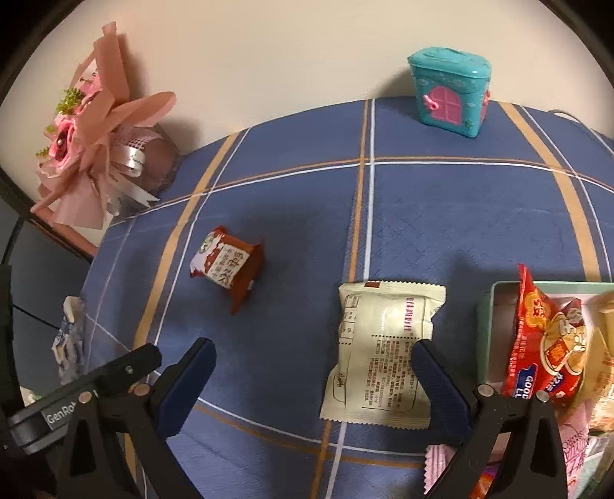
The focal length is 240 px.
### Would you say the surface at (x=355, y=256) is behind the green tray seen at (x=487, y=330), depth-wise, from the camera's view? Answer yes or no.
yes

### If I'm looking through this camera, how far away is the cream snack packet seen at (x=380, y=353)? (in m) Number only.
0.119

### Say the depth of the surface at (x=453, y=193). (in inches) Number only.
6.2

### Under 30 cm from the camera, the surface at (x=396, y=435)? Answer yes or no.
yes

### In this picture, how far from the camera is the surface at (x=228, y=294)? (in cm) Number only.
19.5

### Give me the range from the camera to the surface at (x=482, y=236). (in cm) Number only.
13.6

